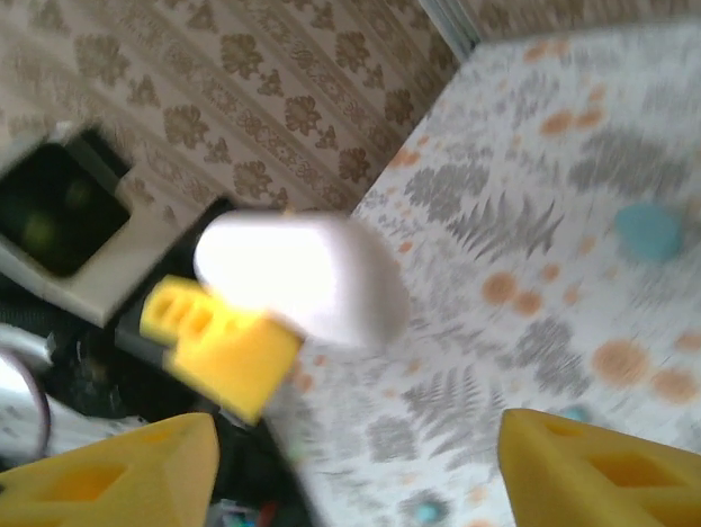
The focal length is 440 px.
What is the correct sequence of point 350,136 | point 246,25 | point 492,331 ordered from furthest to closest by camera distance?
1. point 350,136
2. point 246,25
3. point 492,331

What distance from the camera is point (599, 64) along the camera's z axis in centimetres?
56.2

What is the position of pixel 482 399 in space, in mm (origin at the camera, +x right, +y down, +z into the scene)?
(130, 134, 432)

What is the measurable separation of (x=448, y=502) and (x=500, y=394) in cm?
11.0

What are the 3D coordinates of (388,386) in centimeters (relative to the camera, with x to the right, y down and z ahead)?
(4.5, 14.6, 52.1)

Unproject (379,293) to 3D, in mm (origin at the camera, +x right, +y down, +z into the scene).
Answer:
(7, 7, 104)

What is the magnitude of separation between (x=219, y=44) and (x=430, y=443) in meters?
0.630

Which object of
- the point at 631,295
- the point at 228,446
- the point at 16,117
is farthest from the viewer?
the point at 16,117

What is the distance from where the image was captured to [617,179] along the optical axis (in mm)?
458

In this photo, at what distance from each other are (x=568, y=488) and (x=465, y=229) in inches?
20.63

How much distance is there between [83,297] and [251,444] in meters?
0.425

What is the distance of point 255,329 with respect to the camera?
121mm

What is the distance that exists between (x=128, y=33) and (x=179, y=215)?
27.0 cm

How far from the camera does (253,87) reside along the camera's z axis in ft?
2.331

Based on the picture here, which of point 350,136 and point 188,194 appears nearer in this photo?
point 188,194

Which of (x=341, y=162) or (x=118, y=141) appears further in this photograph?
(x=341, y=162)

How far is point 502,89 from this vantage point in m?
0.673

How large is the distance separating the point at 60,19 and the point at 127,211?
58.4 centimetres

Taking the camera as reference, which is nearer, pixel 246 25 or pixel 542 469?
pixel 542 469

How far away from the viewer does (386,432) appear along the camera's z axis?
1.601 feet

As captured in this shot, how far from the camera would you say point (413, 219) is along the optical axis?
0.656m

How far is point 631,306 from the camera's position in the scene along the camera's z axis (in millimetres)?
382

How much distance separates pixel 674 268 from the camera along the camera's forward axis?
1.229 ft
